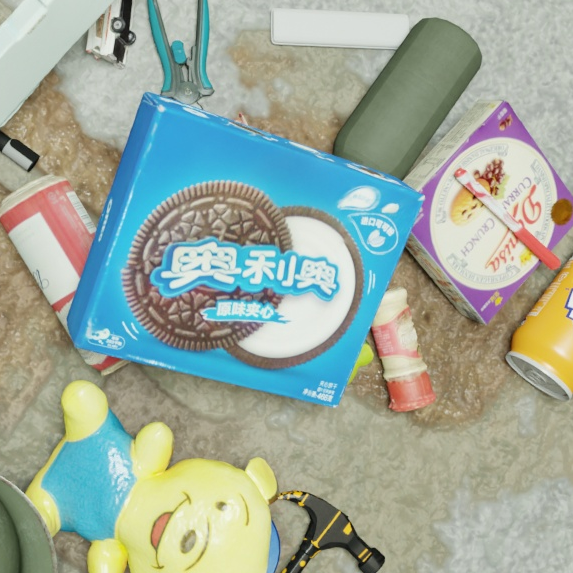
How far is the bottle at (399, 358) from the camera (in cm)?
82.8
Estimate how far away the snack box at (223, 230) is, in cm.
72.9
